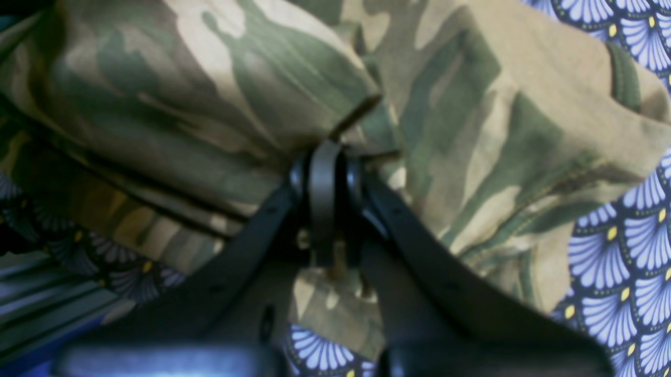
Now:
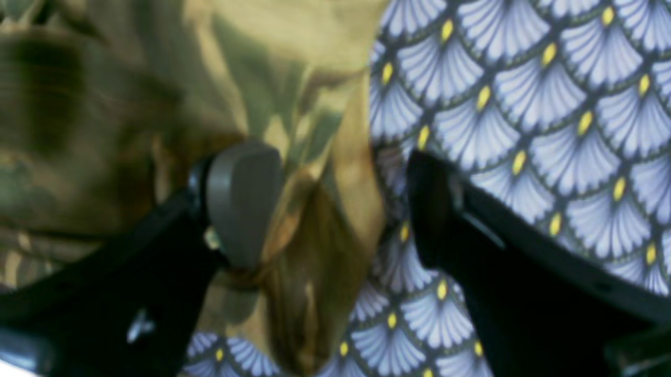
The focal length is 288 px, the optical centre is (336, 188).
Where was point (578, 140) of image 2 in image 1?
out of view
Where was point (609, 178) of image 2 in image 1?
out of view
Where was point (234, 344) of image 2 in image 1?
[369, 370]
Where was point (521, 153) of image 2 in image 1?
out of view
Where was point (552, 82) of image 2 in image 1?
out of view
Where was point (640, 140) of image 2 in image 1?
out of view
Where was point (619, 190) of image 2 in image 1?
out of view
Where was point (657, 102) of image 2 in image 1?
out of view
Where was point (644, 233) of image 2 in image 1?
out of view
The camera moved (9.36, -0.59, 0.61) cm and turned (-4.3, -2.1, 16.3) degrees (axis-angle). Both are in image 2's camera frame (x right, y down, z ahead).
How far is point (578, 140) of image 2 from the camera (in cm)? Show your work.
Match in image 1: out of view, so can't triangulate
Depth ≈ 11.3 cm
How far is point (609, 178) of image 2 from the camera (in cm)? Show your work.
Match in image 1: out of view, so can't triangulate
Depth ≈ 11.3 cm
